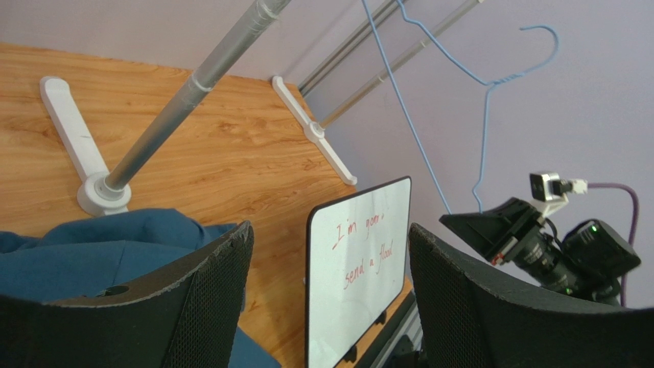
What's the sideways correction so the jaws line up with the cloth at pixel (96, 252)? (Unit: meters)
My estimate is 0.234 meters left.
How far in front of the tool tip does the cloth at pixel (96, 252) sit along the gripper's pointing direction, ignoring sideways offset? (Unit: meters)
Roughly 0.077 meters ahead of the tips.
